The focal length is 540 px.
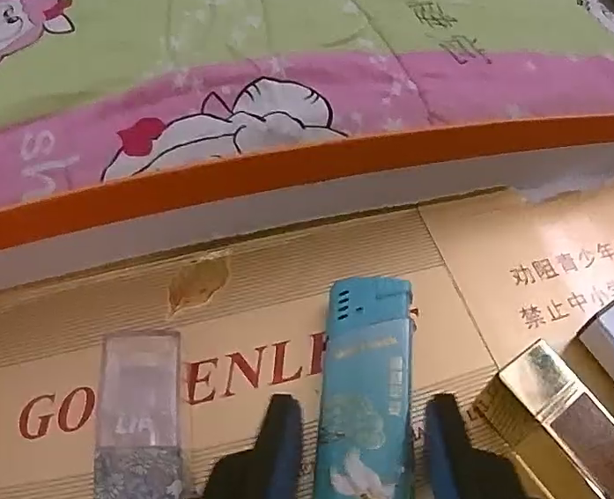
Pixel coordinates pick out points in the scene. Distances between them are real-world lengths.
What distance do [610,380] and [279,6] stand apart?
0.726 feet

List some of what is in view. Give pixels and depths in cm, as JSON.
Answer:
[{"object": "teal lighter", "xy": [364, 450], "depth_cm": 11.2}, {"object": "orange tray", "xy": [285, 169], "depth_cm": 14.6}]

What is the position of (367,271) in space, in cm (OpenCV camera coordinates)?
(1.8, 0.6, 15.6)

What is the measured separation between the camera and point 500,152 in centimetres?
16.4

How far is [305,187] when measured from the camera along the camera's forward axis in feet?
0.503

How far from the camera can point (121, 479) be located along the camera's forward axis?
9.7 cm

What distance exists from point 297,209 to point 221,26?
0.128m

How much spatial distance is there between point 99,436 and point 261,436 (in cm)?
3.5

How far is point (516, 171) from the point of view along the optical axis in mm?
172

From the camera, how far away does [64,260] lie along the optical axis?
5.67 inches

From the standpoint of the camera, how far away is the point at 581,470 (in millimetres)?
103

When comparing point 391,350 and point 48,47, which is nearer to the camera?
point 391,350

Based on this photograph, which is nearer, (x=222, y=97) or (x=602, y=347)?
(x=602, y=347)

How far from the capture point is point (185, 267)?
6.04 inches

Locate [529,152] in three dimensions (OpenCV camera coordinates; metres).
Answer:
(0.073, -0.033, 0.167)

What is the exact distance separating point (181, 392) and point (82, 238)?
5.3cm

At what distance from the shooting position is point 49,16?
0.247m

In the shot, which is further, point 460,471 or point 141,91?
point 141,91
